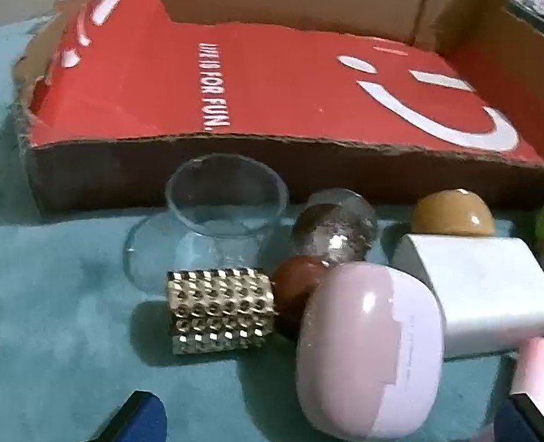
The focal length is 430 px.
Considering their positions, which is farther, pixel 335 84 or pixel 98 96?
pixel 335 84

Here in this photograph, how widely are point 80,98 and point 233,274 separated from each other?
0.13m

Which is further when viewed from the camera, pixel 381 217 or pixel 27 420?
pixel 381 217

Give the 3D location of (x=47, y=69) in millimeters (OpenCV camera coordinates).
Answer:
(-88, -61, 144)

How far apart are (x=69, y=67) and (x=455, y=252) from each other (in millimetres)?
200

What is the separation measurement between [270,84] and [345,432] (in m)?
0.23

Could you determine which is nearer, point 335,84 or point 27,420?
point 27,420

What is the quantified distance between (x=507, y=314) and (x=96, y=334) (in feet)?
0.46

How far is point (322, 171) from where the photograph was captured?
0.548 ft

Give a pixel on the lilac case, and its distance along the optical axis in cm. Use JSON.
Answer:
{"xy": [368, 350], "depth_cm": 10.3}

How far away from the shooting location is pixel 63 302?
13.4 cm

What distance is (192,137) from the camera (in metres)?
0.14

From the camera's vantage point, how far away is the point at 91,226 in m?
0.16

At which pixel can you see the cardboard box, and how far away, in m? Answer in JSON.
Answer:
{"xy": [333, 169], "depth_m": 0.166}

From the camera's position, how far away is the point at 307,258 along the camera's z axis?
13.7 cm

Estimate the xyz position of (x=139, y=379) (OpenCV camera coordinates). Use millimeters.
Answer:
(-41, 46, 119)

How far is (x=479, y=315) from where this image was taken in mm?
128

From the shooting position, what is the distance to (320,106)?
257 mm

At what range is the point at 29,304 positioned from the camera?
5.17 inches
